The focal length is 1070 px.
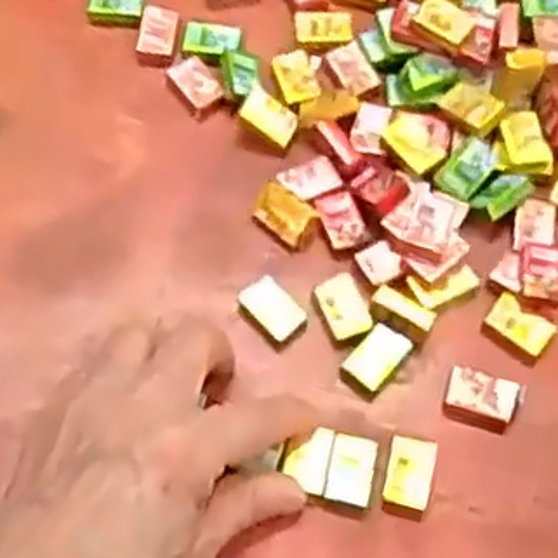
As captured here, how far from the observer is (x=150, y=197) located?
456mm

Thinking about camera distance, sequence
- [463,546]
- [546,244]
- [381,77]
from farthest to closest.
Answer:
[381,77], [546,244], [463,546]

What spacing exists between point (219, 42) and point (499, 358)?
0.190 metres

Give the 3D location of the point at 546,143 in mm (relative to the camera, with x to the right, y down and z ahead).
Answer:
(114, -58, 460)

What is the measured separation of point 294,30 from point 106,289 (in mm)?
153

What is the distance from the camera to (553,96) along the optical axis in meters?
0.462

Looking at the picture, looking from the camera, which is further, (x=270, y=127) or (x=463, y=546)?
(x=270, y=127)

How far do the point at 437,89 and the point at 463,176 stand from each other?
1.76 inches

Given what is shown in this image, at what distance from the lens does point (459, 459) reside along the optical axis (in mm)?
411

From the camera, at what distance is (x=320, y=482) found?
0.398 meters

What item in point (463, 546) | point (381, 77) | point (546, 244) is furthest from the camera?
point (381, 77)

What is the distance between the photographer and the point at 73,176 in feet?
1.496

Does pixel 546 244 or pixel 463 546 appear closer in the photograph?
pixel 463 546

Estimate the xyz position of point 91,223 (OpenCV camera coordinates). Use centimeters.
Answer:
(-7.9, -2.3, 44.7)

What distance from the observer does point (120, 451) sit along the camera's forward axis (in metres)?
0.349

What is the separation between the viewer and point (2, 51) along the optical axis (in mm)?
488

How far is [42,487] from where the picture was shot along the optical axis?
34.6cm

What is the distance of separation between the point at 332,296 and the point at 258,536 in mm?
99

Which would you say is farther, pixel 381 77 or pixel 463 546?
pixel 381 77

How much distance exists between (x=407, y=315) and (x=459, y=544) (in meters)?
0.088

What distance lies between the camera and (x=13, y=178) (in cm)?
45.5

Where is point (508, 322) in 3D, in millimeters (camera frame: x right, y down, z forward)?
(91, 17, 428)

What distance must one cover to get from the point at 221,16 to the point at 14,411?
0.672 feet
